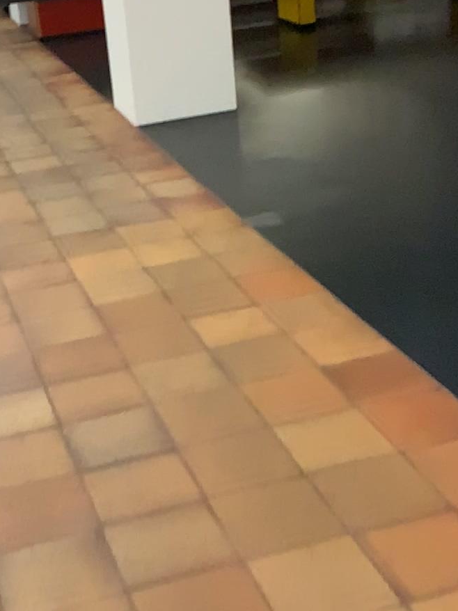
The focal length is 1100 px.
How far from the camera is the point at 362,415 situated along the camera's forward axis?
2.92 metres

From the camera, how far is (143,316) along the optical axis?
3.60 meters

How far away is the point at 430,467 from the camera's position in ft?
8.79

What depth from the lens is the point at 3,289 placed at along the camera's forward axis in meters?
3.90

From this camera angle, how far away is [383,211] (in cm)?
432

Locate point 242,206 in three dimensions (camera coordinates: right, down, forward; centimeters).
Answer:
(6, -41, 452)

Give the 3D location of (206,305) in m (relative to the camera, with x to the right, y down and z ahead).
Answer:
(-0.07, 0.00, 3.64)

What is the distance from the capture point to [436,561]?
237cm

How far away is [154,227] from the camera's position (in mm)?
4372

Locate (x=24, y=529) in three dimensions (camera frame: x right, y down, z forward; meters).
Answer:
(-0.47, 0.51, 2.55)

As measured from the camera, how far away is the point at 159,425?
294 centimetres

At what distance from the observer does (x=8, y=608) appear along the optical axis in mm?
2301
